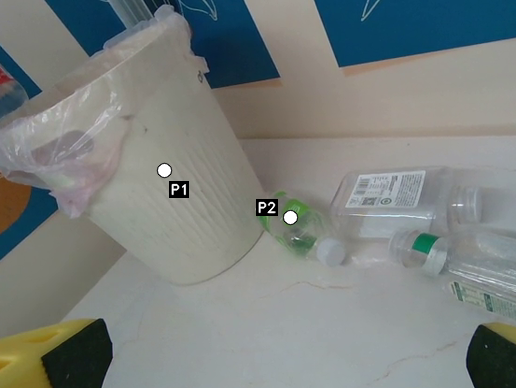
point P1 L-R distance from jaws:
Left: 14.2 centimetres.
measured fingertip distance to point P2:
37.4 centimetres.
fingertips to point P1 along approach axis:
32.6 centimetres.
